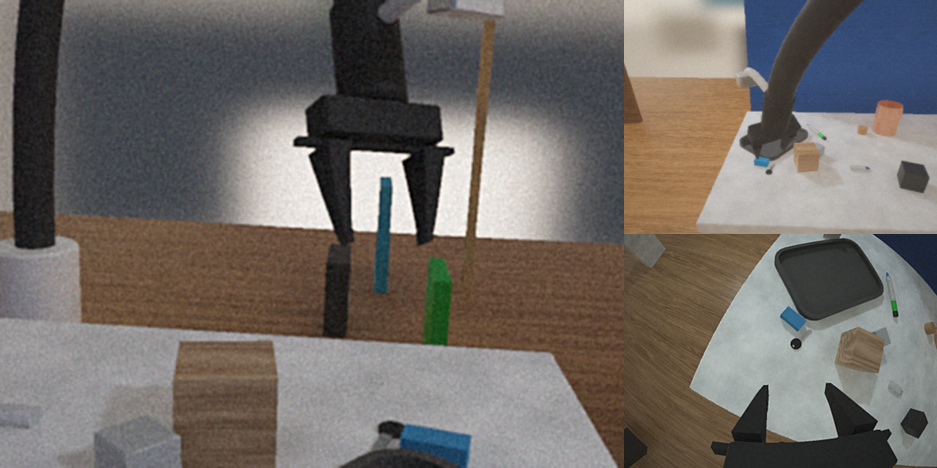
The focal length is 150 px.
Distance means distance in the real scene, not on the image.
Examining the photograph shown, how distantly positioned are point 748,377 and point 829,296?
20.9 cm

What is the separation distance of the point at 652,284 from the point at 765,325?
65.18 inches

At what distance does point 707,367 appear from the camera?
0.25 m

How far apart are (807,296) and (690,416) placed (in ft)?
4.25

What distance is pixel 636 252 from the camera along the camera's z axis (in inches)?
31.27

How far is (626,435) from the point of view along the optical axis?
2.856 feet

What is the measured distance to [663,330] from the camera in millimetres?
1087

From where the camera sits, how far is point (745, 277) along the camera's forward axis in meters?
1.18

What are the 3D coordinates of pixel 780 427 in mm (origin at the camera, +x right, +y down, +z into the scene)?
(0, 136, 250)

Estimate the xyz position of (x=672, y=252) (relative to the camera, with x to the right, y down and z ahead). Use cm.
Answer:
(-115.5, -107.4, 113.5)

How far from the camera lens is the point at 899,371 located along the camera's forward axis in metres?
0.28

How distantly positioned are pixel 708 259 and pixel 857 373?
4.956 feet

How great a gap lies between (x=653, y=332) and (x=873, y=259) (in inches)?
63.12

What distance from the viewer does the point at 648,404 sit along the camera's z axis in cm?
102.3

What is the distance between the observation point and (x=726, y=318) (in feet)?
0.83

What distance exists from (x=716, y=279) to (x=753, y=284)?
114.3 centimetres

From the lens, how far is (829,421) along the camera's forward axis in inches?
10.15

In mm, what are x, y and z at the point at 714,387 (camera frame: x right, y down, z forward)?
(-114, 62, 245)
